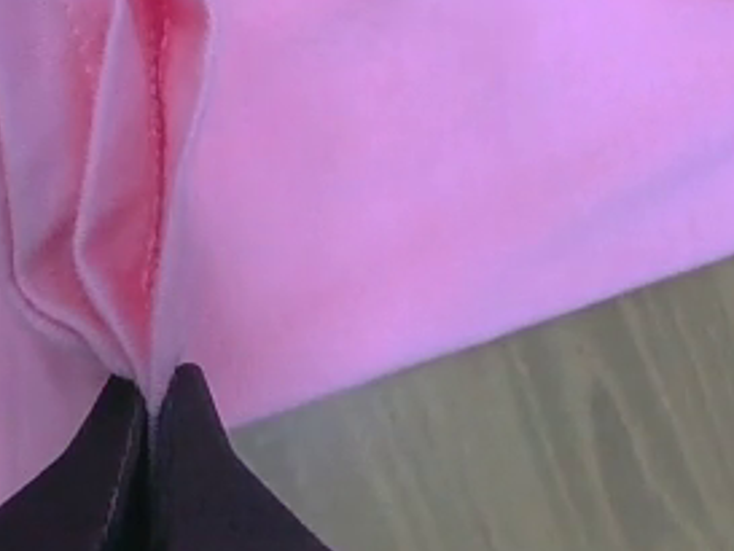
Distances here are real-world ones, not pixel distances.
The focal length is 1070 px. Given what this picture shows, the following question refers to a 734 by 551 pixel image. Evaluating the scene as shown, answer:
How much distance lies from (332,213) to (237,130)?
0.027 metres

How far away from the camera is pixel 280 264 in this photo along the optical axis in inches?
8.88

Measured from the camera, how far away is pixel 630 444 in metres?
0.258

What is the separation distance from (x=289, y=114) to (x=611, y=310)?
0.285 ft

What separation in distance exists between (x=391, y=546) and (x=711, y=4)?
139mm

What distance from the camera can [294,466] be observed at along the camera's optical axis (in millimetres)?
234

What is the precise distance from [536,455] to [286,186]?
8.6cm

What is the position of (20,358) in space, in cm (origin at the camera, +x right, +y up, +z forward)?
(-6.9, -1.7, 20.3)

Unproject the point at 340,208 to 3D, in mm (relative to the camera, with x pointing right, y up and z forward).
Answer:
(-6, 14, 227)

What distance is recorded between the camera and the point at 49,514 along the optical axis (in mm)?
90

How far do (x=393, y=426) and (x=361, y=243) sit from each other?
42 millimetres

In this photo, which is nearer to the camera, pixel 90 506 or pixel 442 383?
pixel 90 506

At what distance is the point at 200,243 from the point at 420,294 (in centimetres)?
5.0

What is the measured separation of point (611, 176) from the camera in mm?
244

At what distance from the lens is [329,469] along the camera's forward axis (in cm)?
23.7

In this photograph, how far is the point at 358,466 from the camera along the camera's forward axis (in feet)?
0.784

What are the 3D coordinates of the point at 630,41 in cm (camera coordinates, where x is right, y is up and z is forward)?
(5.6, 5.1, 24.0)

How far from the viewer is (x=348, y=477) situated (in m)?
0.238

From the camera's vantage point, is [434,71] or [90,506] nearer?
[90,506]

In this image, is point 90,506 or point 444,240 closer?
point 90,506

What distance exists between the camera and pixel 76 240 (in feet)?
0.523
